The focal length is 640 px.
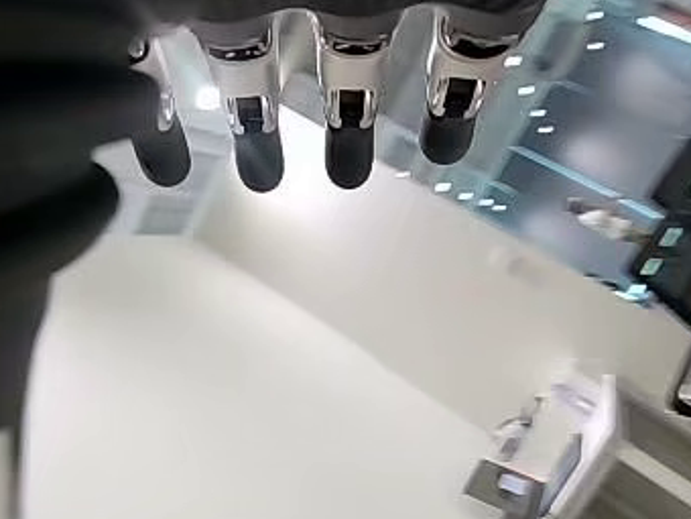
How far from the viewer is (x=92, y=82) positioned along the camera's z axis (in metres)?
0.057

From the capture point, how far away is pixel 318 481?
1.473 m

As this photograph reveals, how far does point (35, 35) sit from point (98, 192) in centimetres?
1.7

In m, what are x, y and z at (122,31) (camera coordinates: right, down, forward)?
(-0.020, -0.021, 0.057)

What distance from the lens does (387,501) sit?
1.515m

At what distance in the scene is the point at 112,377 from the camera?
1504 mm

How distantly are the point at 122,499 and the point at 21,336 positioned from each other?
127.7 cm

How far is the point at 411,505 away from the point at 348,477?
0.160m

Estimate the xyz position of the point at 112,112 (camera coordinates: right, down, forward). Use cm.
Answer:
(-2.2, -1.4, 6.0)

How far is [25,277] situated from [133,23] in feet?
0.083

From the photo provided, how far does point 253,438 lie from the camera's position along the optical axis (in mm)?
1509

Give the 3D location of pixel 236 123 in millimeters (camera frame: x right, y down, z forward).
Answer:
(-29, -36, 169)

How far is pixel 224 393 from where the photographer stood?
5.365 feet

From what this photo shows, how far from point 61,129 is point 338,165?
0.428ft

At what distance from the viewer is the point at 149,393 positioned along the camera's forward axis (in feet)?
4.953

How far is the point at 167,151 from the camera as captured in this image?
17.1 cm

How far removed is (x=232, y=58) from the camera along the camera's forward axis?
137 millimetres

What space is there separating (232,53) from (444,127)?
0.204 feet
